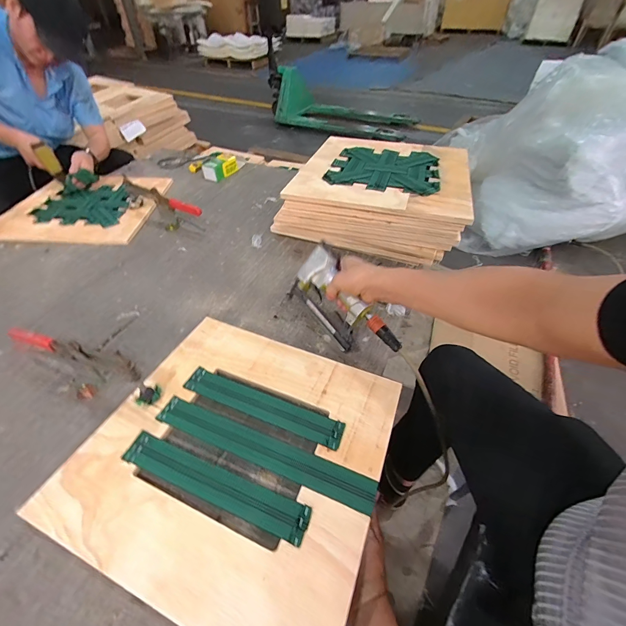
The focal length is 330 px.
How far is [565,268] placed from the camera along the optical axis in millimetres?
1689

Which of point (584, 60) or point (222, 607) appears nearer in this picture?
point (222, 607)

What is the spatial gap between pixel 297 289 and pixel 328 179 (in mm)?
334

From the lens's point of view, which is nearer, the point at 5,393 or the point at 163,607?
the point at 163,607

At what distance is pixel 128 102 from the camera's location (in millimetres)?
2065

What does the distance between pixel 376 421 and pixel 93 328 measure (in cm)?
61.5

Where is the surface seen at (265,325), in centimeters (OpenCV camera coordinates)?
(-10.0, 2.6, 69.1)

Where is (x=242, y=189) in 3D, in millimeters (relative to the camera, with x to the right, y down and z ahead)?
(-243, -423, 1119)

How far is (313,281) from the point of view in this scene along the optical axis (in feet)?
2.15

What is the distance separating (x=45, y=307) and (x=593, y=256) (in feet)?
7.33

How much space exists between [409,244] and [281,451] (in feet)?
1.77

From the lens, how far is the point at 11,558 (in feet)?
1.36

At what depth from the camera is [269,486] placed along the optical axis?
47.3cm

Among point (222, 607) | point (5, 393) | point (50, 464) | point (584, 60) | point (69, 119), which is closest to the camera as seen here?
point (222, 607)

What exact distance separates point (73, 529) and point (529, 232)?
1887 mm

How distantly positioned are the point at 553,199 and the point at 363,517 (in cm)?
163.6

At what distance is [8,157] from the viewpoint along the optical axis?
1196mm

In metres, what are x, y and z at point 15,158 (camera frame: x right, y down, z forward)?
(-1.095, -0.568, 1.198)

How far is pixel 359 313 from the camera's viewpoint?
0.61 m

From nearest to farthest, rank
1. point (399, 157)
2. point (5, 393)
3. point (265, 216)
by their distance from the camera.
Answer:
point (5, 393) → point (399, 157) → point (265, 216)

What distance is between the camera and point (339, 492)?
453 mm

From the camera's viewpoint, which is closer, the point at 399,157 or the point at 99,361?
the point at 99,361

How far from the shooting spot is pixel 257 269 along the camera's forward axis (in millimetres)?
828
